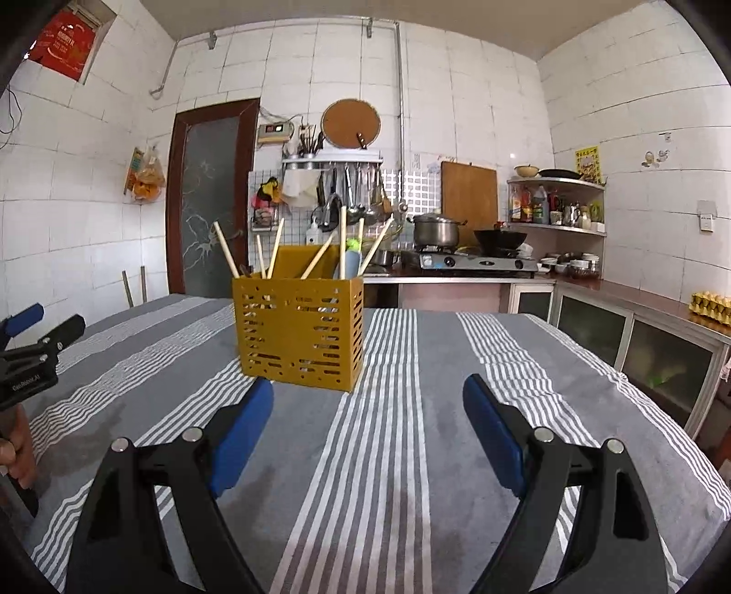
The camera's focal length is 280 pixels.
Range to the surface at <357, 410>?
It's roughly 27.4 cm from the lens.

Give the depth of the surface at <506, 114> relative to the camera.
About 160.7 cm.

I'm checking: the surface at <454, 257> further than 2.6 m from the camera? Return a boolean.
false

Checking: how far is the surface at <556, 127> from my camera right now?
That's 158.9 cm.

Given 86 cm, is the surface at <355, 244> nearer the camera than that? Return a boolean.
true

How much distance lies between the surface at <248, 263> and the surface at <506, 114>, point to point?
~217.0 cm

